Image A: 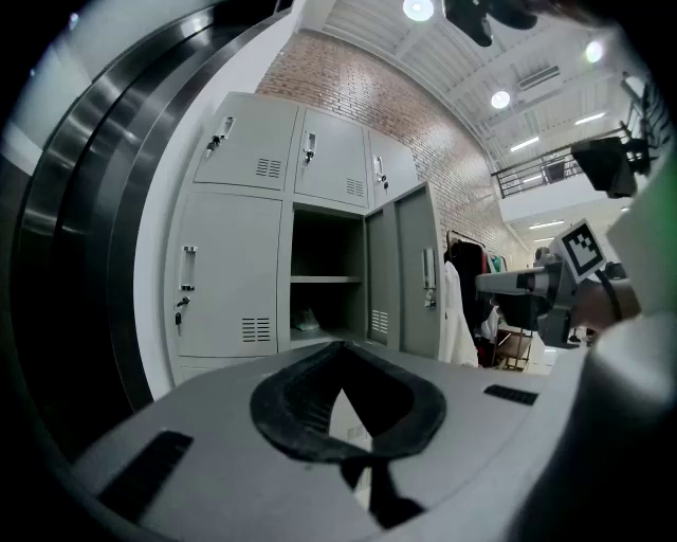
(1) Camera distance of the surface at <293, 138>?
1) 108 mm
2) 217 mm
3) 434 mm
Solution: 3
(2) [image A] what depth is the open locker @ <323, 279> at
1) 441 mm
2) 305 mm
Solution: 1
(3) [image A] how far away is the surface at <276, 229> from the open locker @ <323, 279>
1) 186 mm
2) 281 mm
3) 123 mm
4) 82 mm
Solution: 1
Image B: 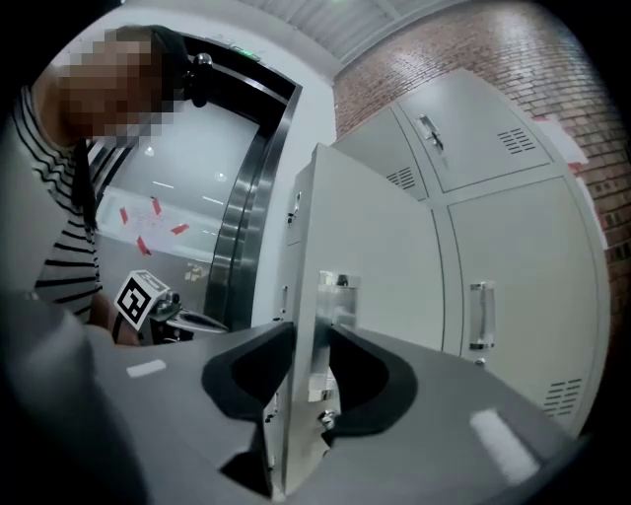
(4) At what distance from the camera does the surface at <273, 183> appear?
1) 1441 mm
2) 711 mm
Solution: 2
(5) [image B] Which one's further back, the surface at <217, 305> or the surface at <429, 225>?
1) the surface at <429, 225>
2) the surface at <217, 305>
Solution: 2
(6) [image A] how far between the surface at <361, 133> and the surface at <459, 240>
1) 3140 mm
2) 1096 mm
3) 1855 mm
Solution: 2
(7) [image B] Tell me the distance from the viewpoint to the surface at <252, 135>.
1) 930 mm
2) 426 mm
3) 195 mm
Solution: 1
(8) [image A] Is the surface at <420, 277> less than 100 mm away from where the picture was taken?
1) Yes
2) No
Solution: 2
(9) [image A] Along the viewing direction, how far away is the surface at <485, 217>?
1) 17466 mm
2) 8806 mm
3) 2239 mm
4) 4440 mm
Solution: 3
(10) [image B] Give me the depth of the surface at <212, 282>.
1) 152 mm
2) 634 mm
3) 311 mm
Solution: 2
